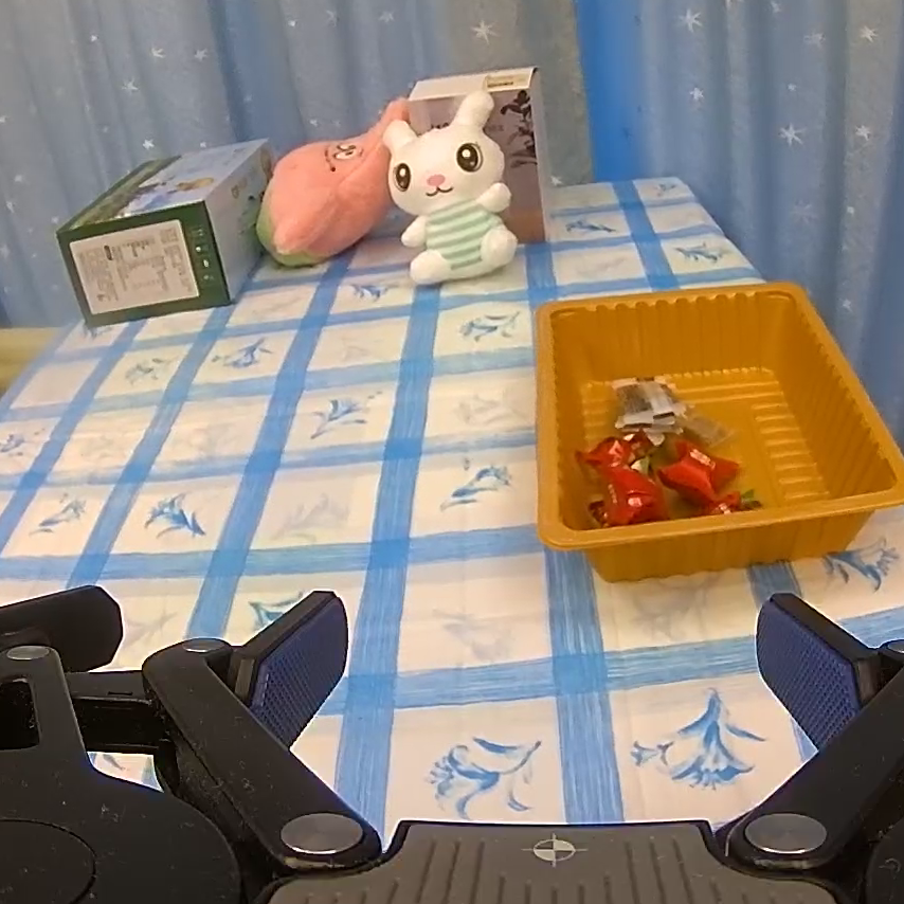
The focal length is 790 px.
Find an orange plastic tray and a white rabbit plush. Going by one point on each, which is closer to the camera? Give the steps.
Orange plastic tray: pixel (752, 355), depth ≈ 64.1 cm
White rabbit plush: pixel (446, 173), depth ≈ 76.9 cm
Compare the depths: 64.1 < 76.9
Closer: orange plastic tray
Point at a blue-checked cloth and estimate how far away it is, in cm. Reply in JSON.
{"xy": [333, 431], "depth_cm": 63.2}
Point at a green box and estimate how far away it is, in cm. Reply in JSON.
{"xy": [169, 239], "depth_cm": 79.2}
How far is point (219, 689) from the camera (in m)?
0.079
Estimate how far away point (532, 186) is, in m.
0.850
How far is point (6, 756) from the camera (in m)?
0.058
